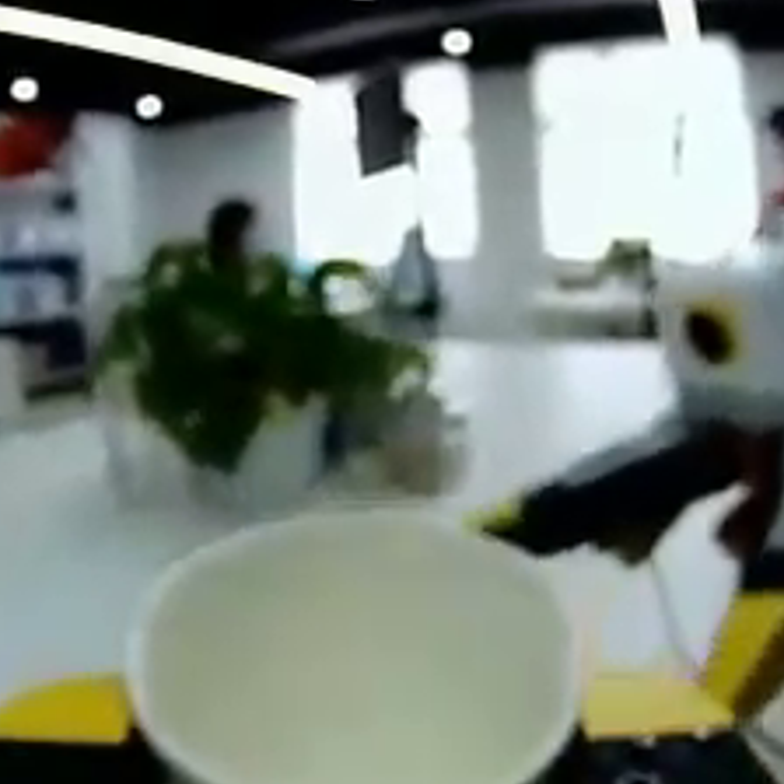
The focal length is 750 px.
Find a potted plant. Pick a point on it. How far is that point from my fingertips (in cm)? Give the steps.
Where the fingertips would meet: pixel (318, 643), depth ≈ 12.4 cm
Potted plant: pixel (239, 355), depth ≈ 74.6 cm
Forward = object depth − fingertip depth = 74.6 − 12.4 = 62.2 cm
Right of the fingertips ≈ -9.2 cm
Down from the fingertips ≈ -5.1 cm
Total distance = √(forward² + right² + down²) = √(62.2² + (-9.2)² + (-5.1)²) = 63.1 cm
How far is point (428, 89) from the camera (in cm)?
560.2
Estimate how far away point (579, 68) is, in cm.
501.7
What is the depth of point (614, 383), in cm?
138.4
